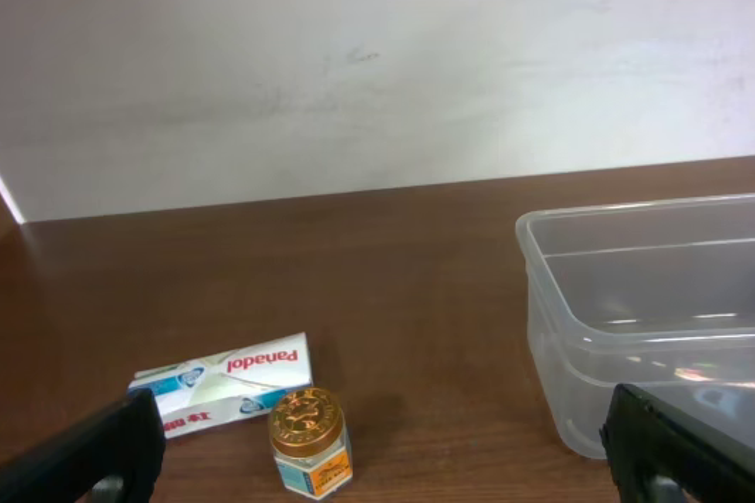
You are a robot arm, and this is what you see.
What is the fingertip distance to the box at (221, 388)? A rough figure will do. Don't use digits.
twenty-three centimetres
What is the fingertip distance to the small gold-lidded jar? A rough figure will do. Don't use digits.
sixteen centimetres
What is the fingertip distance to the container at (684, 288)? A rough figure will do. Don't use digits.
thirty-one centimetres
